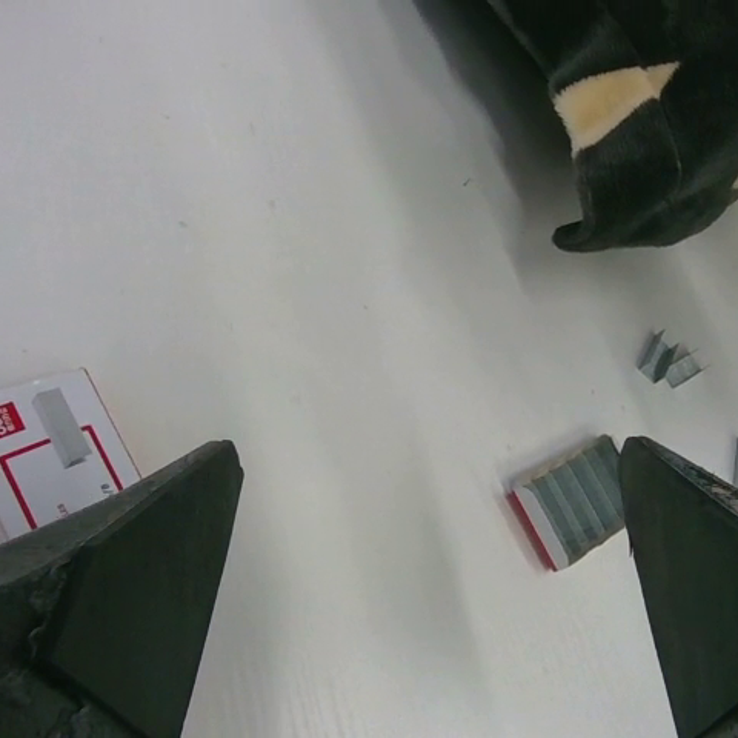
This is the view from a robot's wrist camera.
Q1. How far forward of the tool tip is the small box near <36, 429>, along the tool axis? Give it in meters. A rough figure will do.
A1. 0.03

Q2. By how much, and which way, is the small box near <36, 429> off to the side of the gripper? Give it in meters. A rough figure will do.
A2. 0.12 left

